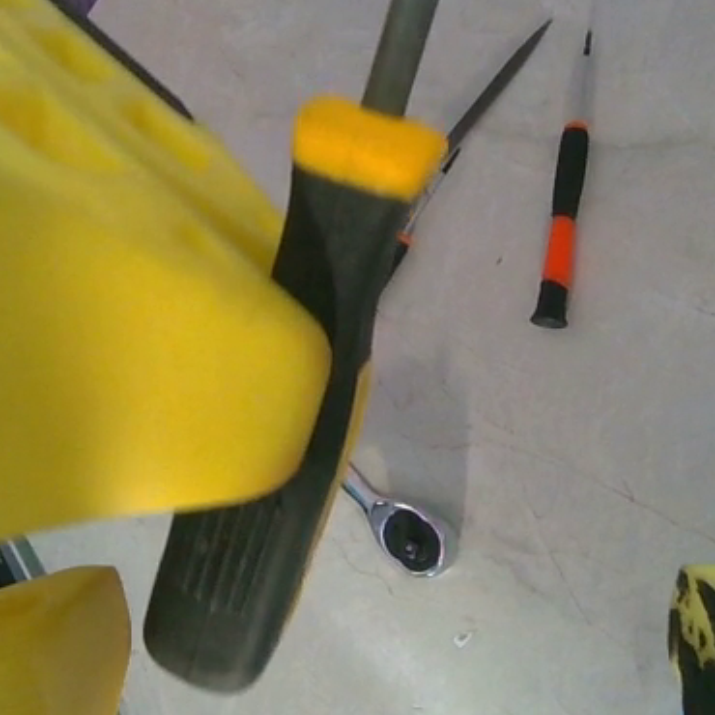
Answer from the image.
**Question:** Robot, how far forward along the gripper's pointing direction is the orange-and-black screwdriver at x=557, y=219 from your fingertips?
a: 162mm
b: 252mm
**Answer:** b: 252mm

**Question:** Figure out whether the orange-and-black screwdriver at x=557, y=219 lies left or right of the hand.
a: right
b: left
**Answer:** a: right

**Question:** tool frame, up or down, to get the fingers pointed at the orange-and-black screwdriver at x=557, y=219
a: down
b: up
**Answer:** a: down

